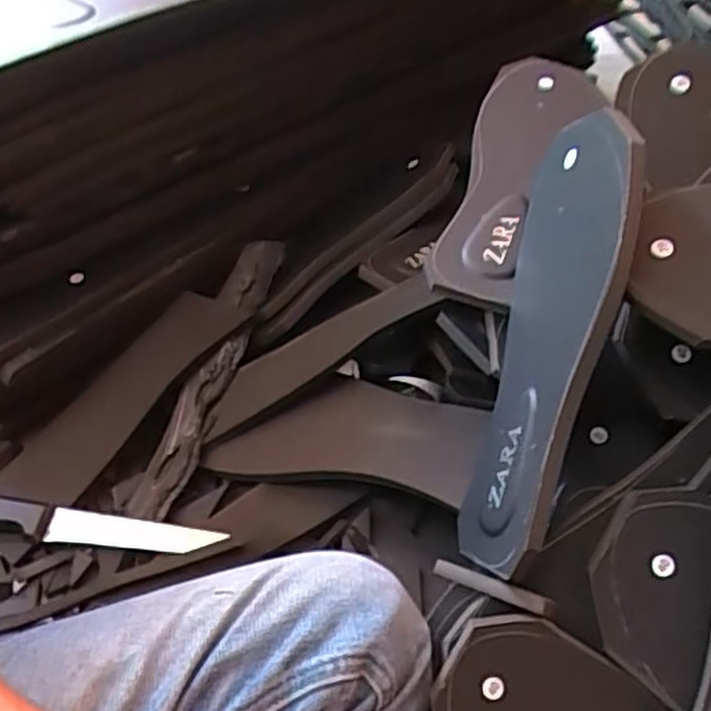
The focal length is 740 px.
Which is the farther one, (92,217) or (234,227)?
(234,227)

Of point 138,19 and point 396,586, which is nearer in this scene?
point 396,586

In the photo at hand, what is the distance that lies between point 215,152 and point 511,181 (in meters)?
0.251

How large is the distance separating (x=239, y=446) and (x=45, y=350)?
16.2cm

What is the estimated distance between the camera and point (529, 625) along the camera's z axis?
37.2 centimetres

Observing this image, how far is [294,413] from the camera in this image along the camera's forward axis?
55.7cm

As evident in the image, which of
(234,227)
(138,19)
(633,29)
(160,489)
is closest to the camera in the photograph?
(138,19)

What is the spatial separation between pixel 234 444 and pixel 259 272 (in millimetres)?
159

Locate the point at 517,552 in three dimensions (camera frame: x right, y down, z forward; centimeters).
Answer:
(8.3, 10.1, 37.8)

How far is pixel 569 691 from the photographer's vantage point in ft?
1.205

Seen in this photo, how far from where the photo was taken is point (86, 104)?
1.660 feet

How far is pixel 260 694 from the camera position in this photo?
13.30 inches

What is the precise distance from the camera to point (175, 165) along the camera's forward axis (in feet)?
1.957

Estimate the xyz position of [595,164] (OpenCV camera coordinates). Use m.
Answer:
(0.128, -0.102, 0.394)

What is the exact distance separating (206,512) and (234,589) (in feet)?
0.551

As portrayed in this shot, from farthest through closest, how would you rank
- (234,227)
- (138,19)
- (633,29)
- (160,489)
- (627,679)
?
1. (633,29)
2. (234,227)
3. (160,489)
4. (138,19)
5. (627,679)

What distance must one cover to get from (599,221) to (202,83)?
0.334m

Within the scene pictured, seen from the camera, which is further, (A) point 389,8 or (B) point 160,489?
(A) point 389,8

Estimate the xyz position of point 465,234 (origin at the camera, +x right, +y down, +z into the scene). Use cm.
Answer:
(7.2, -7.9, 48.2)

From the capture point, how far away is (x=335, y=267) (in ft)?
2.045

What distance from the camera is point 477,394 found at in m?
0.545

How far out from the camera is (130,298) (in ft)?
1.916

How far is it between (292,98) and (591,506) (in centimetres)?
41.8
